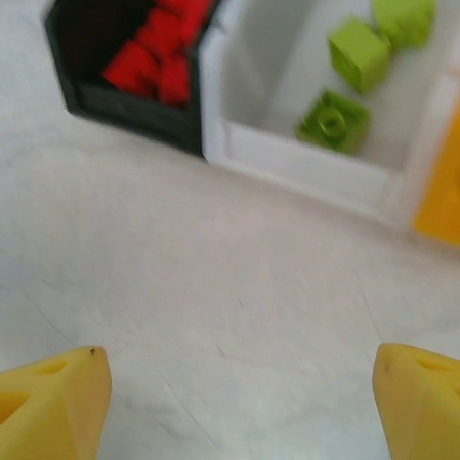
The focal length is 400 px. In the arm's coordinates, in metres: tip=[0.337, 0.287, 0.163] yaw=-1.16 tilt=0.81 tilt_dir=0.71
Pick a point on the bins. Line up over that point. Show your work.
Bins: at (310, 168)
Spot straight below the gripper: (317, 353)
Offset right in the picture ≈ 0.009 m
Offset up in the picture ≈ 0.093 m
Picture right, in the arm's axes = (cos(yaw), sin(yaw)) = (cos(-1.16), sin(-1.16)) = (0.399, -0.917)
Picture up, in the arm's axes = (-sin(yaw), cos(yaw)) = (0.917, 0.399)
Move = offset right × picture right + offset up × picture up = 0.009 × (0.399, -0.917) + 0.093 × (0.917, 0.399) = (0.089, 0.029) m
Goal = tip + move = (0.337, 0.287) + (0.089, 0.029) = (0.426, 0.316) m
Distance to move = √(0.089² + 0.029²) = 0.094 m
Already lined up (within 0.02 m)? 0.094 ≥ 0.02, so no
